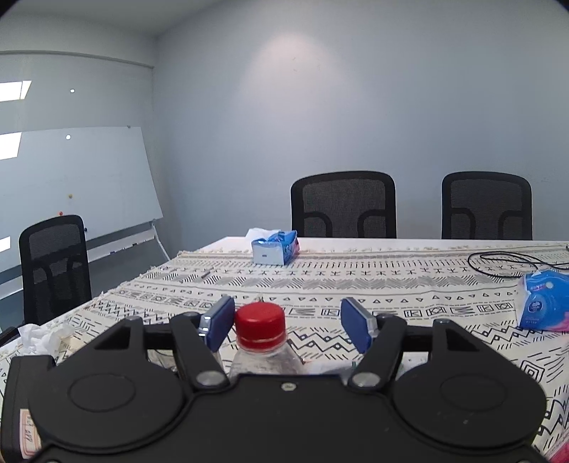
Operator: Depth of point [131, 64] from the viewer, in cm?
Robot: The range from the camera to point [131, 64] is 194cm.
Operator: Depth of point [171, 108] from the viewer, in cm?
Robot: The range from the camera to point [171, 108] is 219cm.
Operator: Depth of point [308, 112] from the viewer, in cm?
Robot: The range from the camera to point [308, 112] is 177cm.
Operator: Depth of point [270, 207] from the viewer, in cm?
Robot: The range from the camera to point [270, 207] is 204cm.
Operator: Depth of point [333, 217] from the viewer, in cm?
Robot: The range from the camera to point [333, 217] is 116cm.
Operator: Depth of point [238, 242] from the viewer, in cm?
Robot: The range from the camera to point [238, 242] is 114cm.
